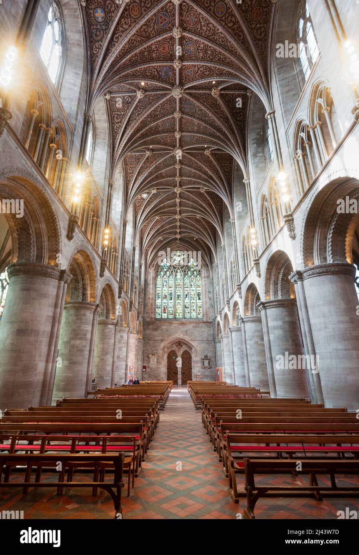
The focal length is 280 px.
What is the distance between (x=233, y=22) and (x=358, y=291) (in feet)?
54.3

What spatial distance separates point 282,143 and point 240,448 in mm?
11693

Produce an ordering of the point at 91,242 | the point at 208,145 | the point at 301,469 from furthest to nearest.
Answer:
the point at 208,145 > the point at 91,242 > the point at 301,469

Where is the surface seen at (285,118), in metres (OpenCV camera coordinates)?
(4.40, -6.61, 11.77)

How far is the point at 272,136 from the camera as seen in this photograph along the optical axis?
503 inches

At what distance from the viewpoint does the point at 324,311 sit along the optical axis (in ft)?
29.1

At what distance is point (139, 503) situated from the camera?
3.61 meters

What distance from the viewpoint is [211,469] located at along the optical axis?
16.1 feet

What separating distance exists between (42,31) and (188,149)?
13880 mm

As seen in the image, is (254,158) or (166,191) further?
(166,191)

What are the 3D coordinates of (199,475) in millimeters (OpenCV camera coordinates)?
(331, 3245, 4633)

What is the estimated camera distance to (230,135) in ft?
58.8

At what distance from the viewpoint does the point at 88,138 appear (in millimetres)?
12672

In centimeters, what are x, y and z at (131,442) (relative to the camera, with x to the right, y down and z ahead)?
(-108, 372, 636)

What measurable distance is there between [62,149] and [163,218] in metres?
20.9

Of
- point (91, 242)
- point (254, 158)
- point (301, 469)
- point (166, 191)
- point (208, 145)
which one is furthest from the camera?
point (166, 191)

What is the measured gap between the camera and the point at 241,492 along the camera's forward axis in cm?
367

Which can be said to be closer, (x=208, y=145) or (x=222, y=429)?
(x=222, y=429)

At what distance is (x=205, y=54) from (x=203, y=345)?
27654mm

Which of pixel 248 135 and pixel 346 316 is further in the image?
pixel 248 135

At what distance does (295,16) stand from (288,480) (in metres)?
16.4

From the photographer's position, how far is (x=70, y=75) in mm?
12266
